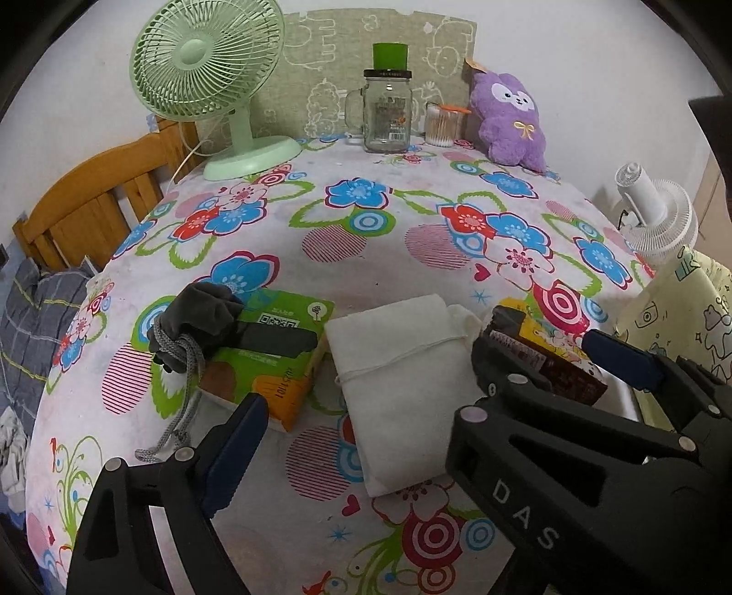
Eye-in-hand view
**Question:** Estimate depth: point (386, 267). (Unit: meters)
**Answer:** 0.205

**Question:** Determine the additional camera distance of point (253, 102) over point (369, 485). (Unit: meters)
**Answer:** 0.284

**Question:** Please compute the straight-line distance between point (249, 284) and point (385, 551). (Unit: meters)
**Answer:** 0.191

